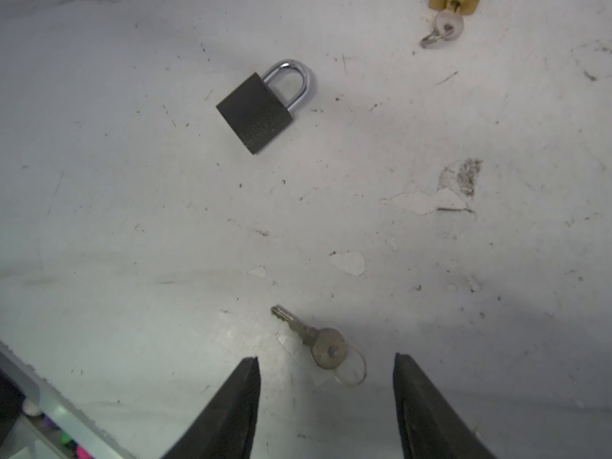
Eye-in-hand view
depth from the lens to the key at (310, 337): 0.124 metres
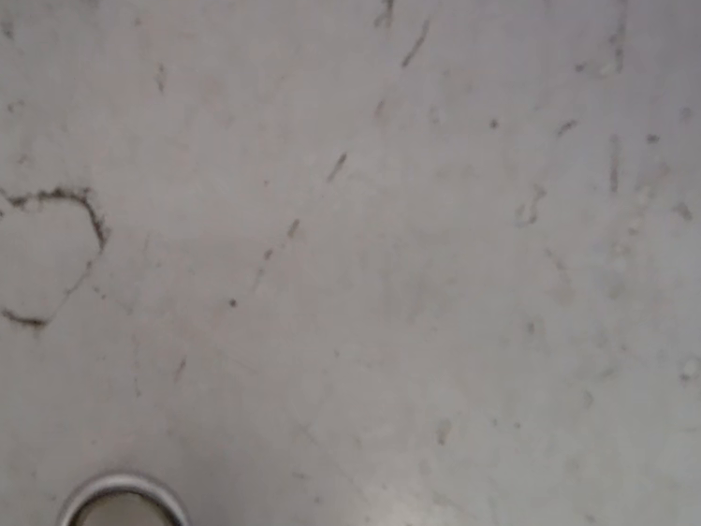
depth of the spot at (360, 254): 0.093 metres
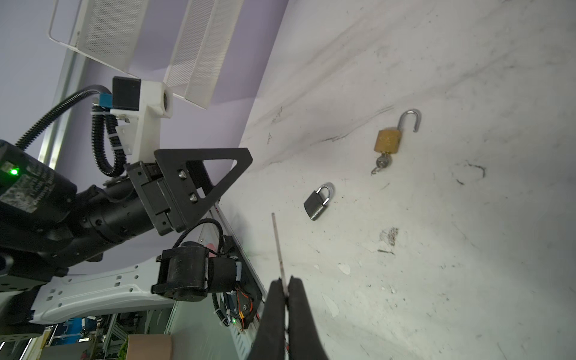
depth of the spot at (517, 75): 0.167 metres
